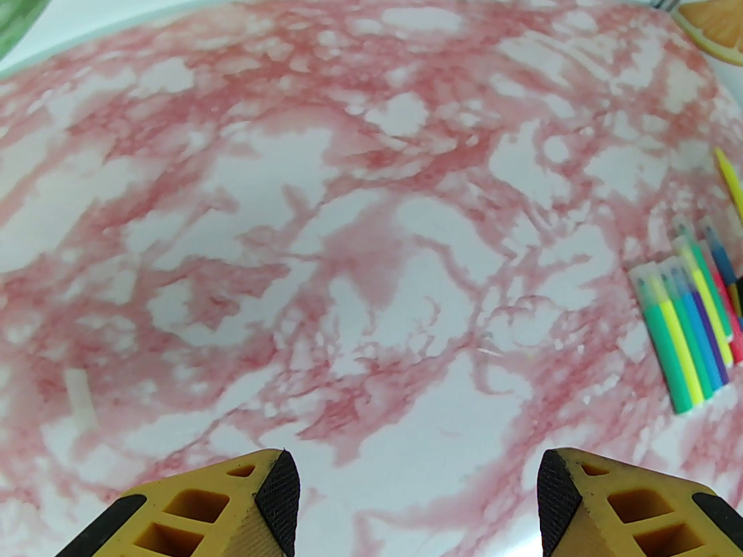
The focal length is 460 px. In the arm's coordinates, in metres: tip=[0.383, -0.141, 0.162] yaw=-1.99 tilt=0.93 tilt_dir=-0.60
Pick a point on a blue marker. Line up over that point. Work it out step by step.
Blue marker: at (719, 254)
Spot straight below the gripper: (326, 451)
Gap right in the image: about 0.369 m
Gap up in the image: about 0.154 m
Image right, in the arm's axes = (cos(yaw), sin(yaw)) = (cos(-1.99), sin(-1.99)) = (-0.407, -0.913)
Image up, in the arm's axes = (-sin(yaw), cos(yaw)) = (0.913, -0.407)
Move = gap right * image right + gap up * image up = 0.369 * (-0.407, -0.913) + 0.154 * (0.913, -0.407) = (-0.010, -0.400) m
Target = tip + move = (0.383, -0.141) + (-0.010, -0.400) = (0.373, -0.541) m
Length of the move = sqrt((-0.010)^2 + (-0.400)^2) = 0.400 m
Lined up already (within 0.02 m)? 0.400 >= 0.02, so no
